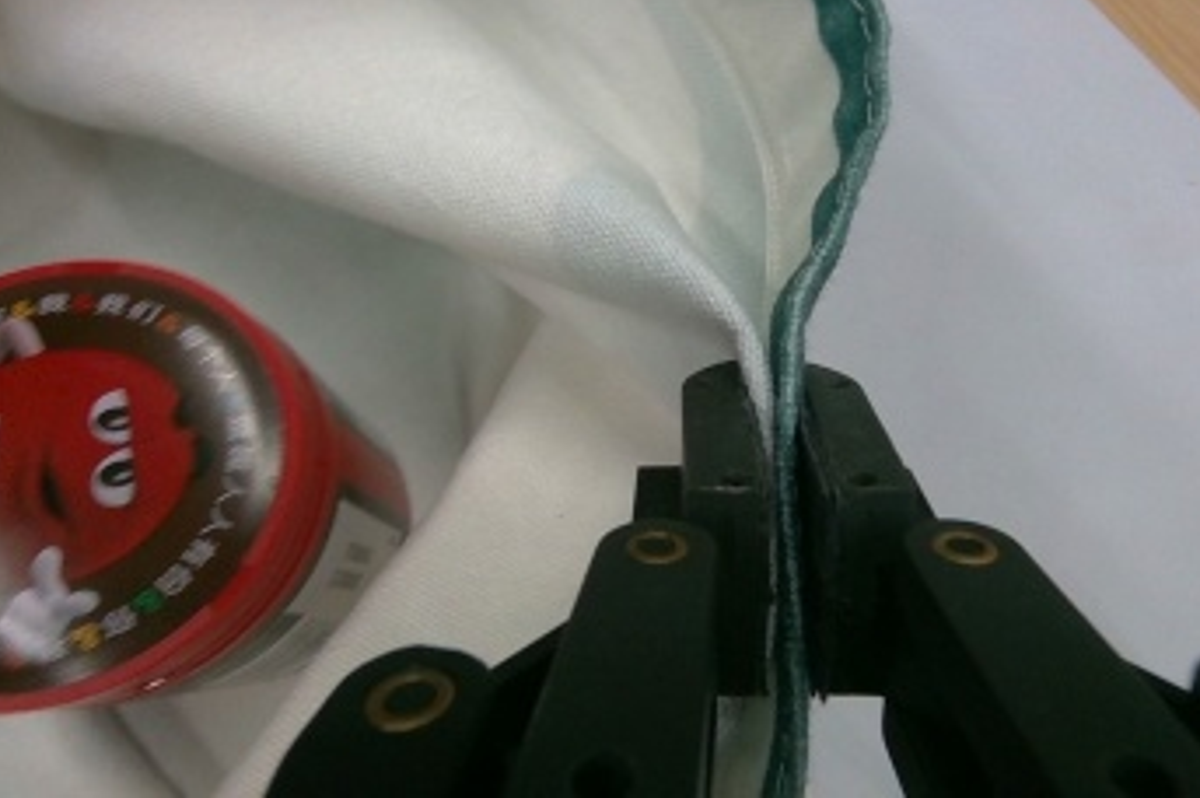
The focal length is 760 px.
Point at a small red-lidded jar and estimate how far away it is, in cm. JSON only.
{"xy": [187, 512], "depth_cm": 10.4}
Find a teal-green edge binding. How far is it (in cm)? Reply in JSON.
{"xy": [851, 1], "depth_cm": 14.2}
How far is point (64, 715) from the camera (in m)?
0.148
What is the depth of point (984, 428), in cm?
20.7
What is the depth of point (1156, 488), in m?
0.209
